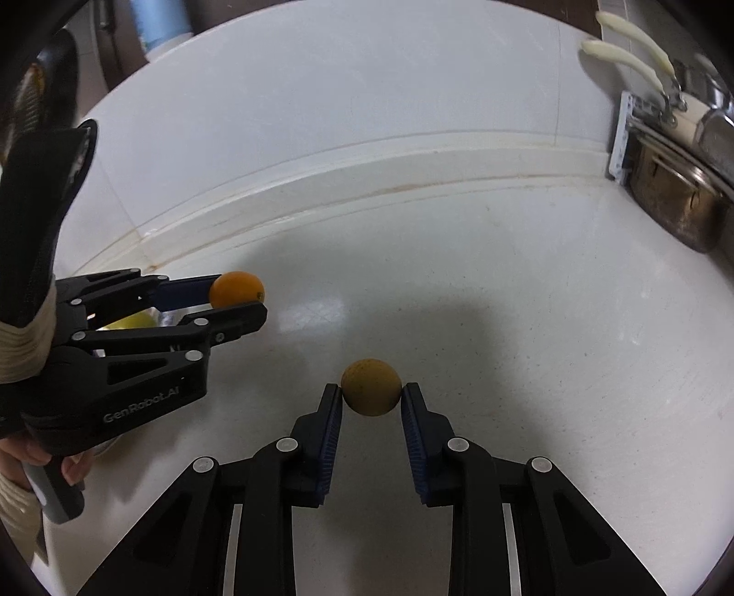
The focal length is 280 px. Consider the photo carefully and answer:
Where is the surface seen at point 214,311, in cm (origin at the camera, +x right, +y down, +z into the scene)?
(-7.5, -0.1, 12.1)

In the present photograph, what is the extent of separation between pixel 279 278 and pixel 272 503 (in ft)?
0.658

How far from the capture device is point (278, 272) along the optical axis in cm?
23.5

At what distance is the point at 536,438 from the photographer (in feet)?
0.390

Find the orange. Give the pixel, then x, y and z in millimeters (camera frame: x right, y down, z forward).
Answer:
[237,288], at (-74, -14, 145)

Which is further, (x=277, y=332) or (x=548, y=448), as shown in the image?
(x=277, y=332)

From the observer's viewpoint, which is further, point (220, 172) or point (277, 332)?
point (220, 172)

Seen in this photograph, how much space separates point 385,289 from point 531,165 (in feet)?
0.907

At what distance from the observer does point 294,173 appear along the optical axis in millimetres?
266

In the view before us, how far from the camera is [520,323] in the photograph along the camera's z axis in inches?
6.54

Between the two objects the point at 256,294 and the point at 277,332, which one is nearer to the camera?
the point at 256,294

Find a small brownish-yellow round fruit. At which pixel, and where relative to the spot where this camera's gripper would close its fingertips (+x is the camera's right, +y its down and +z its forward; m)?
[370,388], offset (-0.001, -0.007, -0.019)

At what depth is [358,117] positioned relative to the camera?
23.7 centimetres

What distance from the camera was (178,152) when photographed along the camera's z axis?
0.212 metres

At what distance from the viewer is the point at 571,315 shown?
163 mm

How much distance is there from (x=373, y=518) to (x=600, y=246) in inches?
11.54

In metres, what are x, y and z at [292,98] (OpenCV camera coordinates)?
(-0.076, -0.208, 0.207)

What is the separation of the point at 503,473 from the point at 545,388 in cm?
9.4

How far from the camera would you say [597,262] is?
0.191 m
